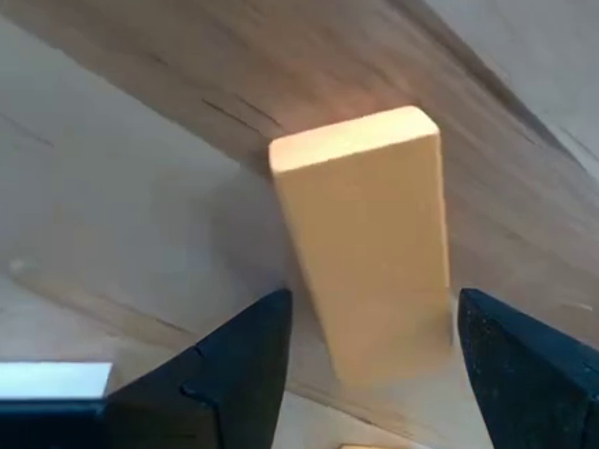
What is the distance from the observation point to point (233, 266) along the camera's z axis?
102 millimetres

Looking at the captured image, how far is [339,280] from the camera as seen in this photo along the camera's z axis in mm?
88

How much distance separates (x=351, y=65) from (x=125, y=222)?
0.179 ft

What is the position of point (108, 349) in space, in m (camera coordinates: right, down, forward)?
(-0.046, 0.030, 0.112)

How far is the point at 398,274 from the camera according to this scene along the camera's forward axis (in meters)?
0.089

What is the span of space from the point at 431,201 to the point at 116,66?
60 mm

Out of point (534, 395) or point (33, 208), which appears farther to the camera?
point (33, 208)

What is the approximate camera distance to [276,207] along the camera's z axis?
9.4 cm

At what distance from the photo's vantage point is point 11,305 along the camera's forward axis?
0.336 ft

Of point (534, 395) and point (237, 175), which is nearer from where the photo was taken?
point (534, 395)

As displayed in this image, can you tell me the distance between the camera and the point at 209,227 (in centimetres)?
9.6

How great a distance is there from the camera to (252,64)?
7.9cm

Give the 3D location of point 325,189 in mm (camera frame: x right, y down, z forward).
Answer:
(5, -6, 77)

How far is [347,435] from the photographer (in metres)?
0.140

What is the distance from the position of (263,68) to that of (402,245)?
0.041 meters

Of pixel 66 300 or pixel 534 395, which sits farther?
pixel 66 300

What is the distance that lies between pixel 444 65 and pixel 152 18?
51 mm

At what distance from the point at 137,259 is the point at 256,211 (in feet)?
0.092

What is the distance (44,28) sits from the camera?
7.4 centimetres

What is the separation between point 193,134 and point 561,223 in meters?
0.086

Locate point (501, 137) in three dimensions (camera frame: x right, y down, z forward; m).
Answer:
(0.042, -0.018, 0.090)
